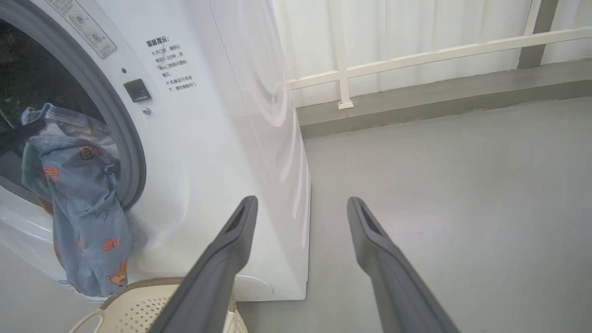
Input: Locate the basket and estimate the distance from the camera (cm).
Output: column 139, row 310, 48 cm
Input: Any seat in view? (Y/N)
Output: N
Input: how far away is the washing machine at column 208, row 152 from the camera in this shot
Measure in cm. A rough figure will do. Leave out the unit.
Output: 27
Input: Give the pixel coordinates of a white railing.
Output: column 417, row 58
